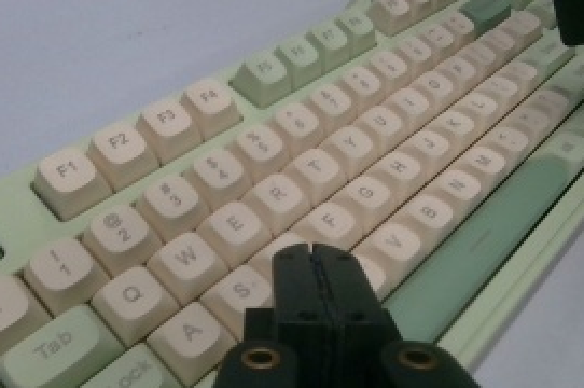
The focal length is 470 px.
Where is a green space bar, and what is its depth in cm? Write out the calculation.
Pixel: (427, 302)
Edge pixels: (460, 227), (499, 267)
Apparent size = sqrt((499 - 460)^2 + (267 - 227)^2) = 56 px
True size ≈ 1.8 cm
Depth = focal length * true size / apparent size = 470 * 1.8 / 56 = 15.1 cm
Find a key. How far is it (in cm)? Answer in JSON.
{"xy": [3, 313], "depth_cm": 11.8}
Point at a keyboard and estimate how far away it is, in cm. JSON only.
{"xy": [421, 139], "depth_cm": 17.7}
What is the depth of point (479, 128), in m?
0.19
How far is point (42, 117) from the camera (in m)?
0.21
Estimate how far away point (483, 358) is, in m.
0.16
